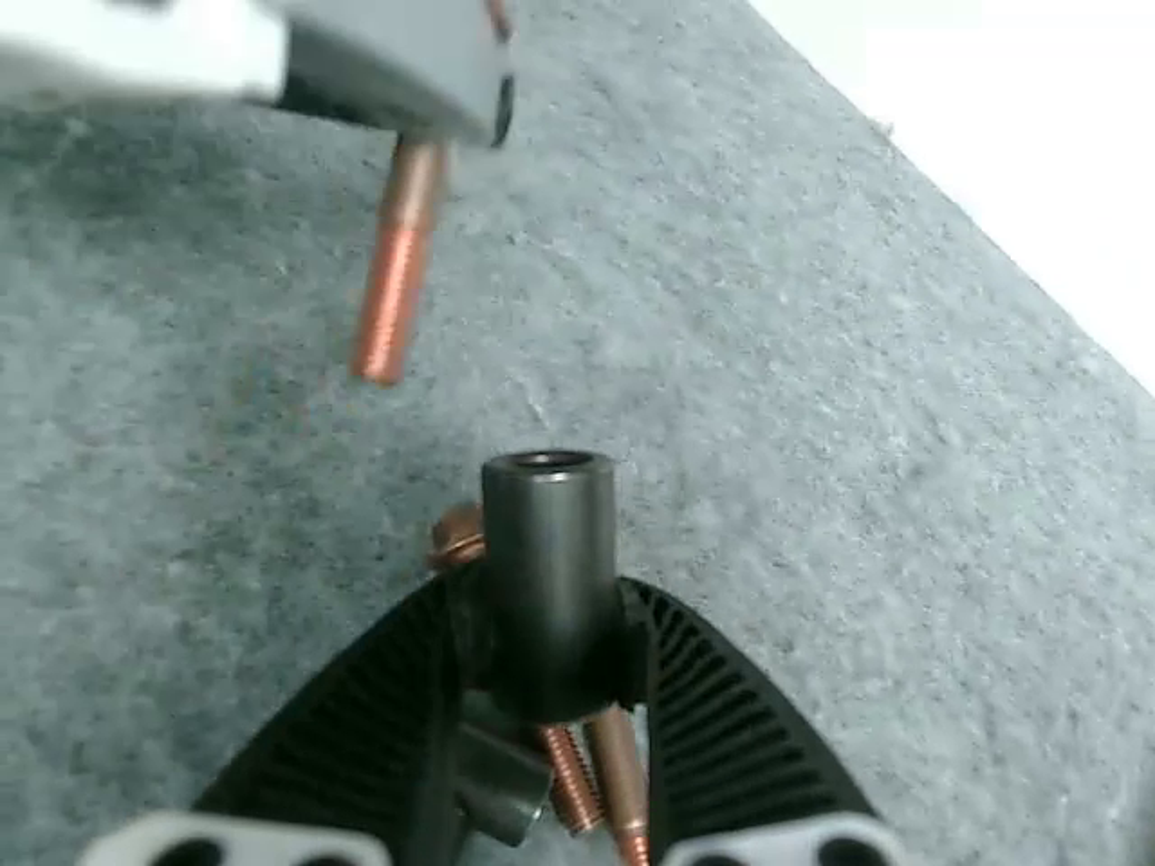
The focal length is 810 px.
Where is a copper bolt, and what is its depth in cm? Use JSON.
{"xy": [415, 184], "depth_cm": 13.8}
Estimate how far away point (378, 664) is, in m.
0.10
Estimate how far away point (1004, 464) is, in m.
0.31
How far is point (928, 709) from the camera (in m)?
0.22
